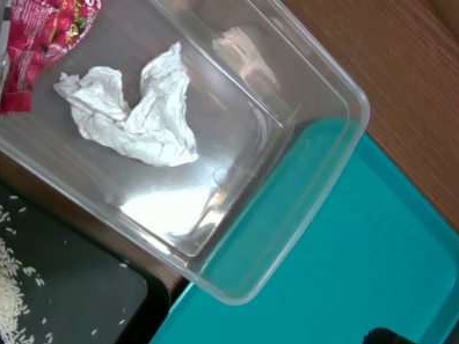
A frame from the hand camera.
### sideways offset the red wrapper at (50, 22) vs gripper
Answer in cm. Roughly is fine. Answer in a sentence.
The left-right offset of the red wrapper at (50, 22) with respect to the end effector is 10 centimeters to the left.

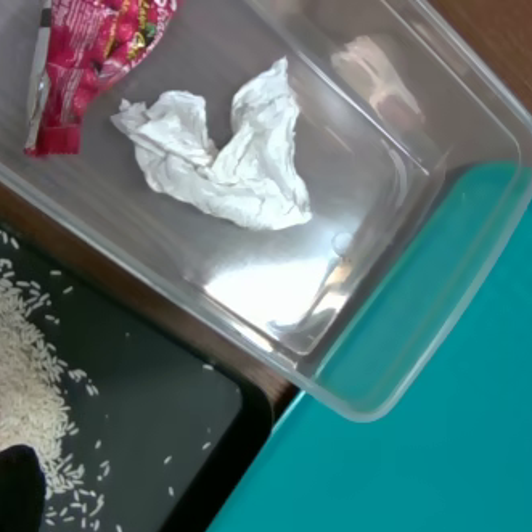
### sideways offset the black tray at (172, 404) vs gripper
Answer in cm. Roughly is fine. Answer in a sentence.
The left-right offset of the black tray at (172, 404) with respect to the end effector is 8 centimeters to the left.

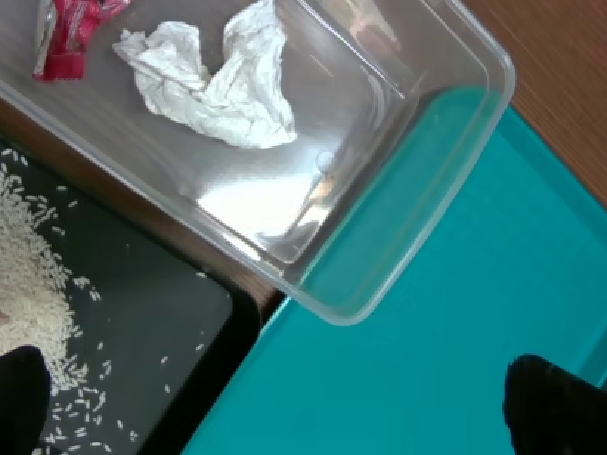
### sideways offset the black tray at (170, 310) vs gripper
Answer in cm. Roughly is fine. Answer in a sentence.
The left-right offset of the black tray at (170, 310) with respect to the end effector is 7 centimeters to the left.

